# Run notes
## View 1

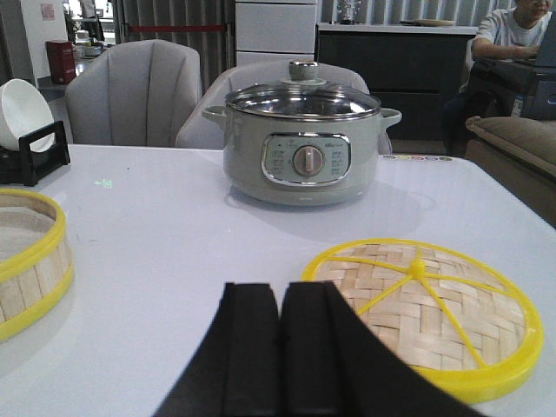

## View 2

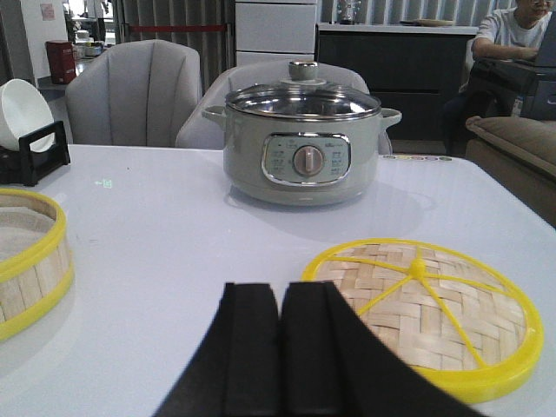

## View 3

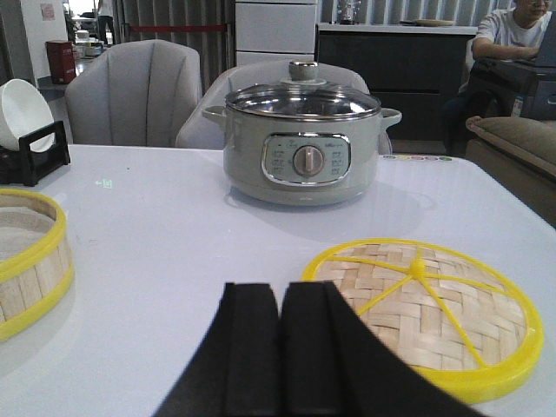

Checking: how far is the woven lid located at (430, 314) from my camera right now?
Roughly 36.5cm.
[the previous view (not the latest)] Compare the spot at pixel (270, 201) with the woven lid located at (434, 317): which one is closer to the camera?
The woven lid located at (434, 317).
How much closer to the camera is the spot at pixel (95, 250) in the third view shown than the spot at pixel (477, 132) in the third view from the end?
108.6cm.
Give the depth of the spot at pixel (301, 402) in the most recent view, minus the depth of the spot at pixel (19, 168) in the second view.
-60.3cm.
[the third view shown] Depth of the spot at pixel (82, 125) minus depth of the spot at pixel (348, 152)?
Roughly 88.7cm.
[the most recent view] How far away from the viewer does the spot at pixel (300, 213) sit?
Roughly 62.1cm.
